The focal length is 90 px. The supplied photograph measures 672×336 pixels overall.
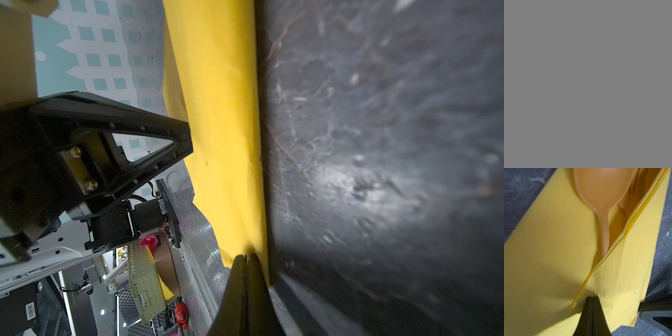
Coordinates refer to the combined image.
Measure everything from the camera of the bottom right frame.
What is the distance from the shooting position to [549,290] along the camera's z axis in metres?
0.076

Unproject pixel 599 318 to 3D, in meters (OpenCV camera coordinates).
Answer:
(0.008, 0.044, 0.067)

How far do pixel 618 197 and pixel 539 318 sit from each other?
10.8 centimetres

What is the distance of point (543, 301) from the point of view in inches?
3.04

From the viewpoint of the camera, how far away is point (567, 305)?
0.086m

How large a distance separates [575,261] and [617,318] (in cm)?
8.8

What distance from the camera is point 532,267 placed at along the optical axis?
66 mm

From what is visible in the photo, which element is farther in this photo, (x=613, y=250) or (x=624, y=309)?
(x=624, y=309)

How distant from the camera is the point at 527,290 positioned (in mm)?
70

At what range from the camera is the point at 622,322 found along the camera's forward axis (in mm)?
120

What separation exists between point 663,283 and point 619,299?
9.9 cm

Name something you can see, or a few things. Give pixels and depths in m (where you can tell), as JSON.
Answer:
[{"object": "fork", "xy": [634, 195]}, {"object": "spoon", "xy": [601, 189], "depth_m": 0.061}]

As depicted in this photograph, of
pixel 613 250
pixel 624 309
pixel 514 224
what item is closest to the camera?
pixel 514 224

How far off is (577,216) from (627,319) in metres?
0.134

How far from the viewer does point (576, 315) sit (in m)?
0.093

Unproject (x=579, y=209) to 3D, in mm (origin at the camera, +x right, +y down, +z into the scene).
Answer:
(-5, -27, 64)

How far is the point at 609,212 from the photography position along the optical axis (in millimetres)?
70

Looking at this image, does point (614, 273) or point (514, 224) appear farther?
point (614, 273)
